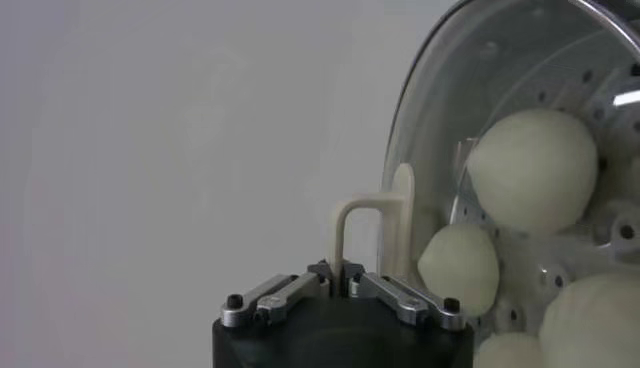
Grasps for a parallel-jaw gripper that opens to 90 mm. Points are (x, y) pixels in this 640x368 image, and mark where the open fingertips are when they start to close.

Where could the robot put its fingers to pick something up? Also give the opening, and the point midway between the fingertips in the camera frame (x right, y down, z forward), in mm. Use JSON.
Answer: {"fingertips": [[532, 243], [539, 100]], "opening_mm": 88, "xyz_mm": [133, -11, 201]}

